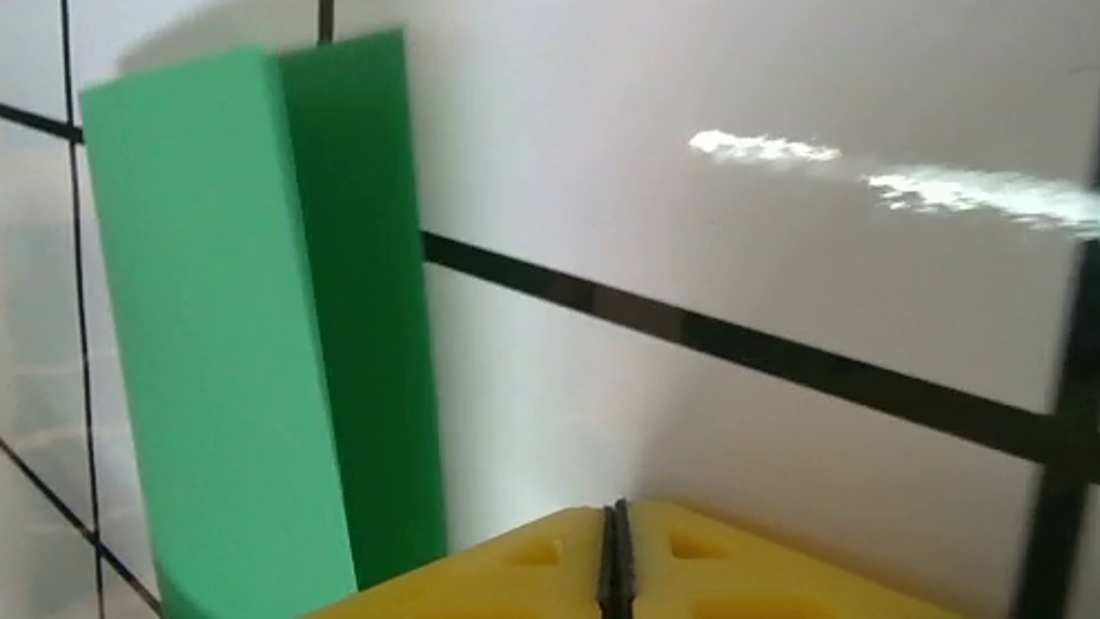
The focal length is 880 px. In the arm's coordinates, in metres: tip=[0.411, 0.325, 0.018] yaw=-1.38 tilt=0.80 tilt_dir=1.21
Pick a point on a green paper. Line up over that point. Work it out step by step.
Green paper: pixel (348, 116)
Where the gripper would land: (637, 542)
Gap right in the image ≈ -0.043 m
Gap up in the image ≈ 0.048 m
Image right, in the arm's axes = (cos(yaw), sin(yaw)) = (cos(-1.38), sin(-1.38)) = (0.190, -0.982)
Image up, in the arm's axes = (-sin(yaw), cos(yaw)) = (0.982, 0.190)
Move = gap right × image right + gap up × image up = -0.043 × (0.190, -0.982) + 0.048 × (0.982, 0.190) = (0.039, 0.051) m
Target = tip + move = (0.411, 0.325) + (0.039, 0.051) = (0.450, 0.376) m
Length of the move = √(0.039² + 0.051²) = 0.064 m
Lined up to begin with (within 0.02 m)? 0.064 ≥ 0.02, so no
